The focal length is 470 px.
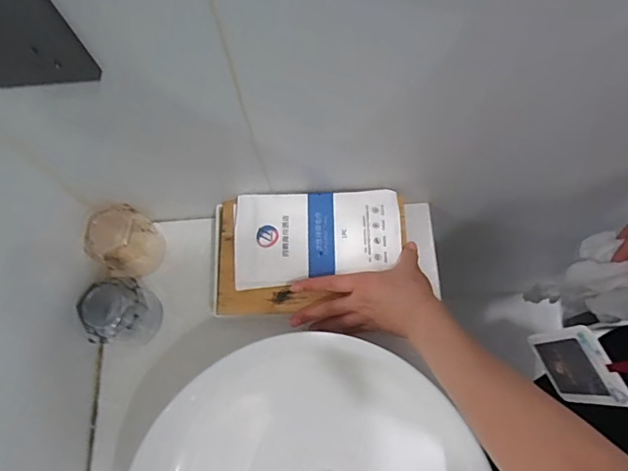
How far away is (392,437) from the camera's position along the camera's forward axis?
1.757 ft

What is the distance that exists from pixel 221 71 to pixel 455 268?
963 millimetres

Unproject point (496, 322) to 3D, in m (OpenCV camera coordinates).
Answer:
(0.489, 0.234, 1.255)

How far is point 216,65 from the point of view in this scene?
0.376 metres

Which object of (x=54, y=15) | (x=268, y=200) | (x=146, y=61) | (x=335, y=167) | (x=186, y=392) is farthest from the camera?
(x=268, y=200)

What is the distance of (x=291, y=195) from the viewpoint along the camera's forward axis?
0.588 m

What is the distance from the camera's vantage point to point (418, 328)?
442mm

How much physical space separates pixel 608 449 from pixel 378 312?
24.3 cm

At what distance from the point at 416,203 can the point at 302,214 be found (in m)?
0.170

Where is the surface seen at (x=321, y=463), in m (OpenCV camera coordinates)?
(0.009, 0.262, 0.537)

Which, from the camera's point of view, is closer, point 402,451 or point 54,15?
point 54,15

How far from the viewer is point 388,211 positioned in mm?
581

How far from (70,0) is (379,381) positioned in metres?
0.451

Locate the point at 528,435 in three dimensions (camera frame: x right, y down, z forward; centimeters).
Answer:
(14.6, 13.7, 31.9)

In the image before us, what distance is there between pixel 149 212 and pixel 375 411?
1.270 feet

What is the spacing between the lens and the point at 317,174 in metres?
0.548

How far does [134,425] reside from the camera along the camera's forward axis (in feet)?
1.932

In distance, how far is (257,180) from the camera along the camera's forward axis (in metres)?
0.565

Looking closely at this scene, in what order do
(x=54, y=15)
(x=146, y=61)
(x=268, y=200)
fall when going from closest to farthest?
1. (x=54, y=15)
2. (x=146, y=61)
3. (x=268, y=200)

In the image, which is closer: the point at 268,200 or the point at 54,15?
the point at 54,15

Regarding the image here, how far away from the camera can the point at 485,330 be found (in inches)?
49.70

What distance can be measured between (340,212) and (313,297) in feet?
0.358

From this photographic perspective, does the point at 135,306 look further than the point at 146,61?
Yes
